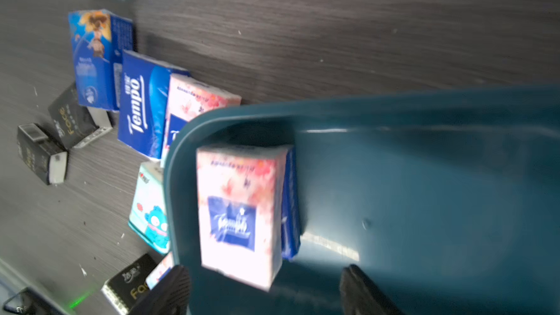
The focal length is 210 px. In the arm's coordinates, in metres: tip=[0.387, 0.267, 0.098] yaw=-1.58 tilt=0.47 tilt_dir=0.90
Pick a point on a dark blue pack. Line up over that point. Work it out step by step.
Dark blue pack: at (290, 208)
Going straight down, the gripper lands at: (310, 203)
Offset right in the image ≈ -0.009 m
Offset up in the image ≈ 0.005 m (measured in the arm's xy plane; from this camera angle, the point appears below the landing spot)
Image right, in the arm's axes = (cos(yaw), sin(yaw)) = (cos(-1.58), sin(-1.58)) = (-0.009, -1.000)
Image up, in the arm's axes = (-sin(yaw), cos(yaw)) = (1.000, -0.009)
Move = offset right * image right + offset up * image up = -0.009 * (-0.009, -1.000) + 0.005 * (1.000, -0.009) = (0.005, 0.009) m
Goal = tip + move = (0.387, 0.267) + (0.005, 0.009) = (0.392, 0.276) m
Distance to move = sqrt(0.005^2 + 0.009^2) = 0.010 m
Lined up before moving (within 0.02 m)? 0.010 < 0.02, so yes
